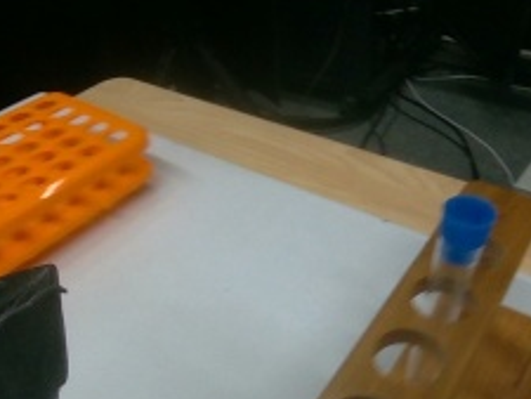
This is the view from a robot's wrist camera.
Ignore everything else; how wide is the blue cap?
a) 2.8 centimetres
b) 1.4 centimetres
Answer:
b
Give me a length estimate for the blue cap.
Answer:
2.2 centimetres
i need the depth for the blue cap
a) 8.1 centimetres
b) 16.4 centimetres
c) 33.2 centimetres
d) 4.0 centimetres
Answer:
b
